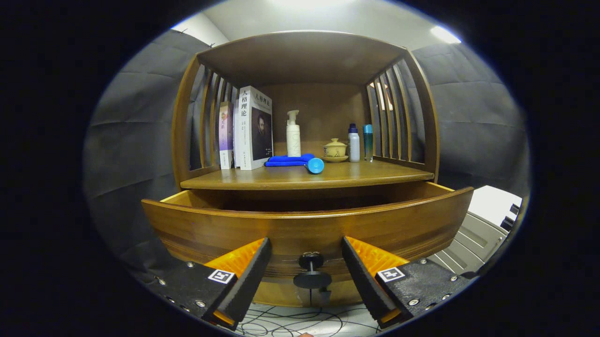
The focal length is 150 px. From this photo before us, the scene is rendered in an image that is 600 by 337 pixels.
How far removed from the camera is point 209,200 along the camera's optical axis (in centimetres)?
30.7

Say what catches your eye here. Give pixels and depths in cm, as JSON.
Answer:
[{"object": "lidded tea cup", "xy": [335, 150], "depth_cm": 45.2}, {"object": "folded blue cloth", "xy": [286, 158], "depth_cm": 43.8}, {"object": "small dark knob", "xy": [311, 260], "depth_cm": 13.5}, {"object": "white pump bottle", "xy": [293, 134], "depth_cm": 46.3}, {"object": "wooden drawer", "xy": [225, 224], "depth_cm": 14.2}, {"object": "wooden countertop", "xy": [365, 175], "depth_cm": 26.2}]

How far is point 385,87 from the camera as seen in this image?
1.269 feet

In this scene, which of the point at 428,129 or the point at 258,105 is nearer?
the point at 428,129

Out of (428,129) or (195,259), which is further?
(428,129)

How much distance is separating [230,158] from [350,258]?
0.427 meters

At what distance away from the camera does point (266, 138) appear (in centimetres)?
47.1

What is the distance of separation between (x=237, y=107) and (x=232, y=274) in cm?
45.8

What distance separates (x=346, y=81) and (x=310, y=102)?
0.612 ft

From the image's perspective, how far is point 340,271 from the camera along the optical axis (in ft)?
0.481

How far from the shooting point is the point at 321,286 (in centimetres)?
10.5

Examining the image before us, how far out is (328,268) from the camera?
146mm

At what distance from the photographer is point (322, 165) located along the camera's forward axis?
310 mm

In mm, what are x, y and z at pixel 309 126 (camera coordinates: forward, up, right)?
(561, 213, 21)

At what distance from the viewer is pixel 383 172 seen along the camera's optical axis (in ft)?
0.941

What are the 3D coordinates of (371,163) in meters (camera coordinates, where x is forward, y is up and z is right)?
(0.423, 0.037, 0.201)

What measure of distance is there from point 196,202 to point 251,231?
0.686ft

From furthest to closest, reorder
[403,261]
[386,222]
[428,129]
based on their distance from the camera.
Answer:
[428,129], [386,222], [403,261]
